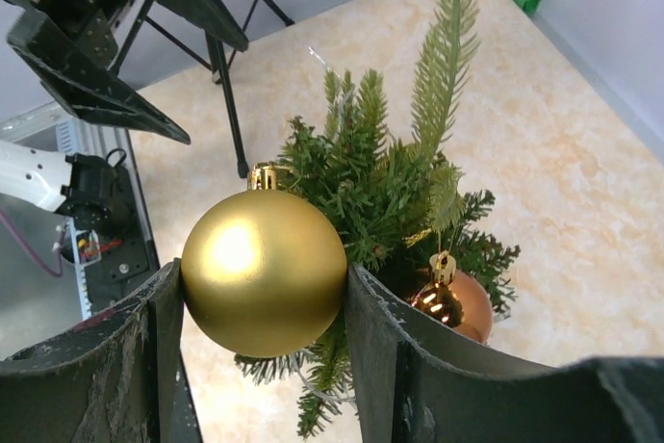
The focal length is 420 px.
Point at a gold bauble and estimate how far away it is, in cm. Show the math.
Location: (262, 255)
Edge pixels: (264, 190), (264, 356)
Apparent size = 356 - 190 = 166 px
True size ≈ 5.3 cm
Distance = focal length · true size / apparent size = 420 · 5.3 / 166 = 13.4 cm
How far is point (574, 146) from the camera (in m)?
0.586
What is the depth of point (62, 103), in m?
0.266
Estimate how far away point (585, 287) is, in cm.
51.5
